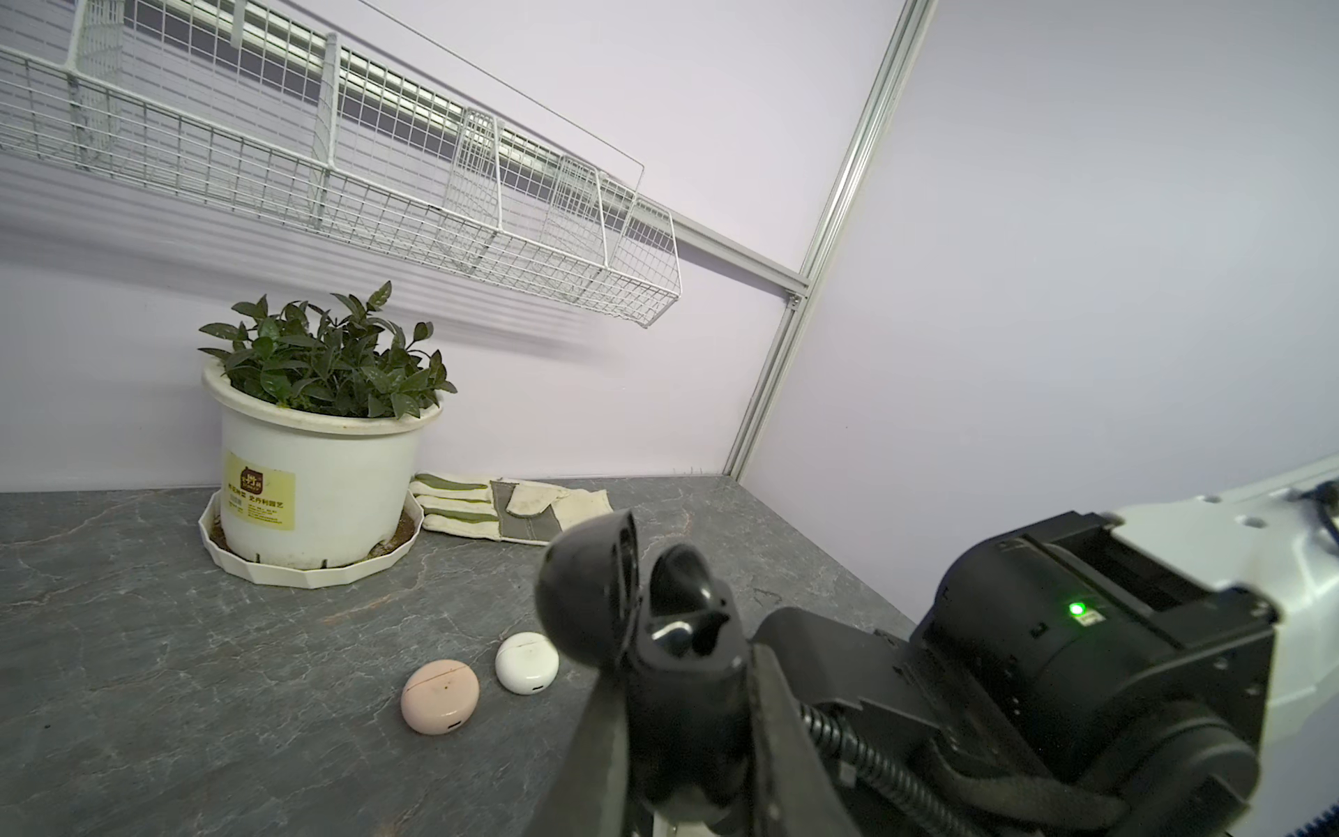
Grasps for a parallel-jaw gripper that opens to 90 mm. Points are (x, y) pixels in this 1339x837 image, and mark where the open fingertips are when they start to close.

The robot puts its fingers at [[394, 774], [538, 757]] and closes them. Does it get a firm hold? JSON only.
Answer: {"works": false, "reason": "misses"}

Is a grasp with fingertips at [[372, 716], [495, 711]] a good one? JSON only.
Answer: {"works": true}

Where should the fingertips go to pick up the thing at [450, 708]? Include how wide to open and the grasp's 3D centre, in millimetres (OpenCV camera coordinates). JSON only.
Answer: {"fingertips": [[384, 701], [490, 708]], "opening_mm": 70, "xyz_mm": [-170, 195, 333]}

